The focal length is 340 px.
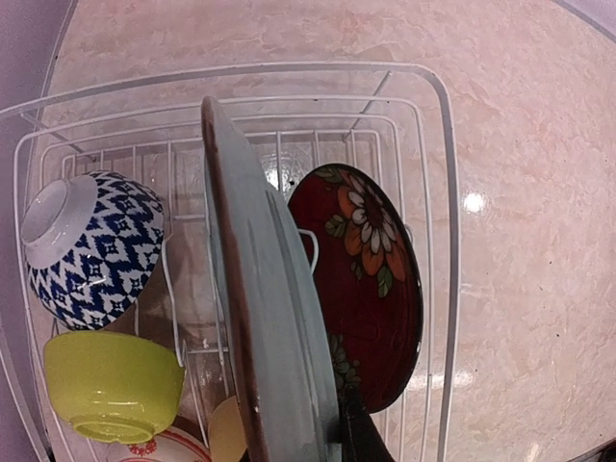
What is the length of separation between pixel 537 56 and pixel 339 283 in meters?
0.375

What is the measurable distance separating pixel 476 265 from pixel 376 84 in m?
0.200

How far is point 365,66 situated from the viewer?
6.89 inches

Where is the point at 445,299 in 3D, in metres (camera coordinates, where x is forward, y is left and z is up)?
(0.307, -0.131, -0.066)

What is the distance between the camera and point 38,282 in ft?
0.513

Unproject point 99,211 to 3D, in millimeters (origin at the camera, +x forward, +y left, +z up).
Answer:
(169, 120, 12)

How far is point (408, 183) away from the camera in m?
0.298

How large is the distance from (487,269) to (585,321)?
0.205m

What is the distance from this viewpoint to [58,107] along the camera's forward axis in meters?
0.256

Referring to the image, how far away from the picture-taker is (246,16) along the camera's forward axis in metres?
0.275

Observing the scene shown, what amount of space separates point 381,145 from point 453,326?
173mm

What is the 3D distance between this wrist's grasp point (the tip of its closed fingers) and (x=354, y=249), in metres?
0.121

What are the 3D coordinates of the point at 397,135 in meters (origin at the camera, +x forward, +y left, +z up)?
(0.292, -0.080, 0.087)

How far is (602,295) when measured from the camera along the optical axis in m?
0.339

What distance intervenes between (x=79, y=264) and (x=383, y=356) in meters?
0.176

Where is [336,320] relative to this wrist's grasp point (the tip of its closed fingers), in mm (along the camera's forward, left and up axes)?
(128, -17, -9)

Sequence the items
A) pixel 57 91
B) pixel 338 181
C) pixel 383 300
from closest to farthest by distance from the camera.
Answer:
pixel 383 300
pixel 338 181
pixel 57 91

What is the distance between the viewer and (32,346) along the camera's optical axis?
0.260 metres

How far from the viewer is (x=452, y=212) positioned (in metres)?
0.186

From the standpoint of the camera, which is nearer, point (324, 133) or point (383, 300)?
point (383, 300)

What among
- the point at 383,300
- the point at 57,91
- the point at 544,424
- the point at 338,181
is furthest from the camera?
the point at 544,424

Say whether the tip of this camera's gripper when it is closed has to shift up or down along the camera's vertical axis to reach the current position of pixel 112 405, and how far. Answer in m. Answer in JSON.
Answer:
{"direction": "down", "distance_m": 0.054}

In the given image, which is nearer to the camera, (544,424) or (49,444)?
(49,444)

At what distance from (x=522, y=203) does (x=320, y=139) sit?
225 mm

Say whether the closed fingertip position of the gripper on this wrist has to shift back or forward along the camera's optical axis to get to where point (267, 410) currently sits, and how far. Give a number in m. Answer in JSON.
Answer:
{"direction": "back", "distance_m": 0.035}

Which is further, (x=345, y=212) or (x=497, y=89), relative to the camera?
(x=497, y=89)

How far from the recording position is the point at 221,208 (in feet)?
0.218
